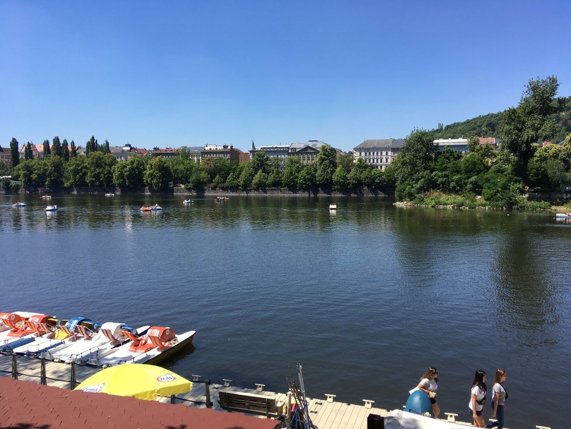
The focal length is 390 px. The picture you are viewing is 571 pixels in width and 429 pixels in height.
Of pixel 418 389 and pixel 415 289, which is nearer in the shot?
pixel 418 389

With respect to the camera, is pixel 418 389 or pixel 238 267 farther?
pixel 238 267

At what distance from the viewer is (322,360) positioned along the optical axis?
19.7 meters

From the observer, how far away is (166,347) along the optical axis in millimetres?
19766

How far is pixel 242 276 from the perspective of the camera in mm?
35312

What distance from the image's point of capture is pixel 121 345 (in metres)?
20.0

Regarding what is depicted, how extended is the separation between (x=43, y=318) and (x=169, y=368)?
326 inches

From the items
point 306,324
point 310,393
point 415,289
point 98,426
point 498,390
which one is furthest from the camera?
point 415,289

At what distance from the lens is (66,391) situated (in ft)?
36.3

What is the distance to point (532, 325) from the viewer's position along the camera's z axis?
2391 centimetres

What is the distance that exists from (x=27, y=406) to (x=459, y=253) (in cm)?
4240

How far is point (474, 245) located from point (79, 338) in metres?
43.4

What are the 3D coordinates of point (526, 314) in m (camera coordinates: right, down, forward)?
(16.02, 6.62, 25.72)

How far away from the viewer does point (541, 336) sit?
22.3 meters

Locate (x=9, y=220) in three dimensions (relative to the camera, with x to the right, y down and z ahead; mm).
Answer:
(-54600, 1211, 76375)

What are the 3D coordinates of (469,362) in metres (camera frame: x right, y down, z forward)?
(9.24, 7.43, 19.41)

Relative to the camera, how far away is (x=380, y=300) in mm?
28453

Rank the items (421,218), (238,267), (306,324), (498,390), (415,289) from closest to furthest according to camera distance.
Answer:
(498,390) < (306,324) < (415,289) < (238,267) < (421,218)

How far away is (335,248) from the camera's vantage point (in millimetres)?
47500

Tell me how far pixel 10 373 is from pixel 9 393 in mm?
7586

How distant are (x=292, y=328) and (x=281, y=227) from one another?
4306 cm

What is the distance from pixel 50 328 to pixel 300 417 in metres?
16.6
